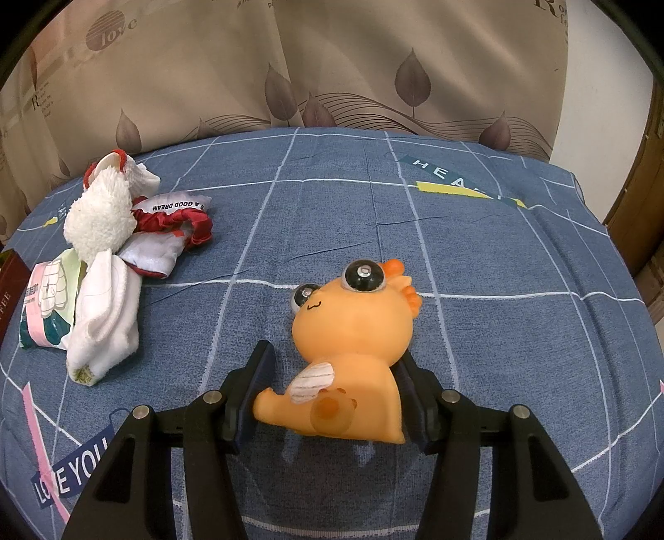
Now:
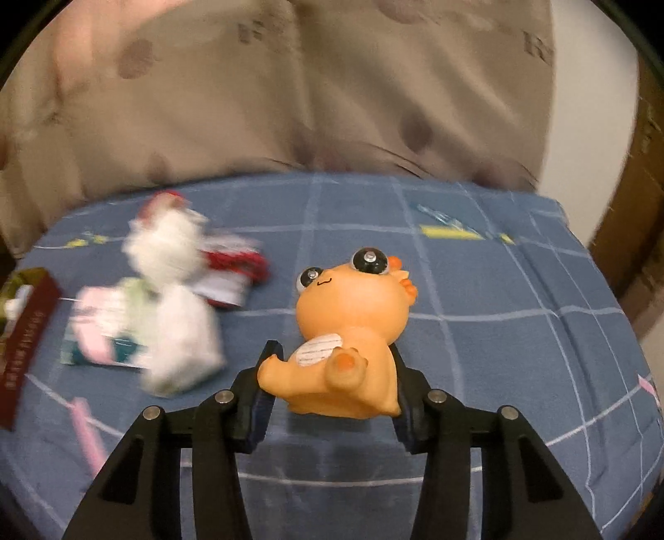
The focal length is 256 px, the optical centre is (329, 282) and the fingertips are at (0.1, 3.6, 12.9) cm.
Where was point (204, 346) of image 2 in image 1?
[119, 326]
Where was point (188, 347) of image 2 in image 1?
[103, 327]
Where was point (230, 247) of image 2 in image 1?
[174, 206]
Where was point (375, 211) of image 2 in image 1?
[362, 166]
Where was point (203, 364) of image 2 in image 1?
[115, 347]
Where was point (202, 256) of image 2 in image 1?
[140, 217]
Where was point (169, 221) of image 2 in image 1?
[100, 179]
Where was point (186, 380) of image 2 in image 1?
[99, 365]
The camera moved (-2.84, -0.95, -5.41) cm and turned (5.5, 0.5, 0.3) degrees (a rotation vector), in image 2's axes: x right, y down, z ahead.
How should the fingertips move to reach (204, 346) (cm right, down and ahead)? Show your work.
Match in image 1: (119, 326)
Lens distortion: too large to triangulate
Depth ≈ 15.1 cm
Right of the camera ≈ -8.3 cm
Down from the camera ≈ 4.3 cm
Offset = (right, down, depth) − fingertips = (-8.3, 4.3, 15.1) − (0.1, 3.6, 12.9) = (-8.4, 0.7, 2.2) cm
If I closed now, would that point be between the fingertips? no
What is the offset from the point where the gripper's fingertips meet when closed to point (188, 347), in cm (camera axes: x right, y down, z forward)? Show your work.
Match in image 1: (103, 327)
Lens distortion: too large to triangulate
Depth ≈ 13.6 cm
Right of the camera ≈ -8.7 cm
Down from the camera ≈ 4.0 cm
Offset = (right, down, depth) − fingertips = (-8.7, 4.0, 13.6) − (0.1, 3.6, 12.9) = (-8.8, 0.4, 0.7) cm
If I closed now, would that point be between the fingertips? no
